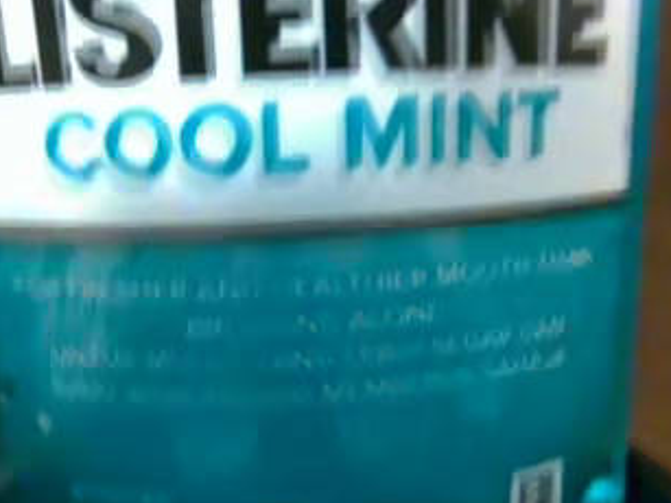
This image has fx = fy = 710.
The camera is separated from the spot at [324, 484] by 61 millimeters.
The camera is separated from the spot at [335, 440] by 61 millimeters.
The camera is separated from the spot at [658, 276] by 97 millimeters.
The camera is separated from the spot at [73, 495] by 62 millimeters.
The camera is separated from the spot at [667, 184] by 94 millimeters.
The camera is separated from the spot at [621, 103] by 65 millimeters.
